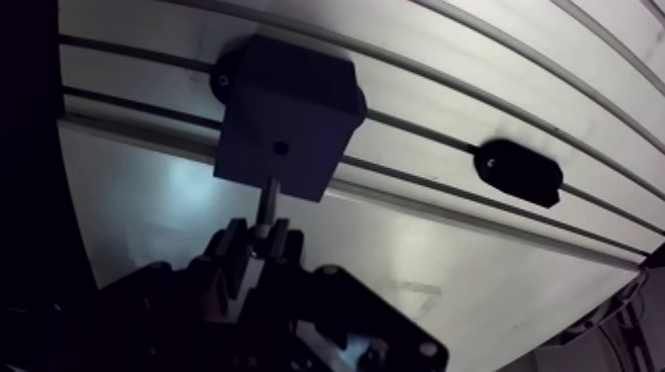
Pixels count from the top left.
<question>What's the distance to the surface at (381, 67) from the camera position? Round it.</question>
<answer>It's roughly 26 centimetres from the lens.</answer>
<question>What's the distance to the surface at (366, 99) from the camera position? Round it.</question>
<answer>It's roughly 28 centimetres from the lens.</answer>
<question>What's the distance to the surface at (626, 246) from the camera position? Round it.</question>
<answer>It's roughly 43 centimetres from the lens.</answer>
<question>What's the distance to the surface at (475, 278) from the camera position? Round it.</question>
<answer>It's roughly 44 centimetres from the lens.</answer>
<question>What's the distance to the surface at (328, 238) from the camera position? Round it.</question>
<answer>It's roughly 38 centimetres from the lens.</answer>
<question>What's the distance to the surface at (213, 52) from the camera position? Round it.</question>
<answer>It's roughly 25 centimetres from the lens.</answer>
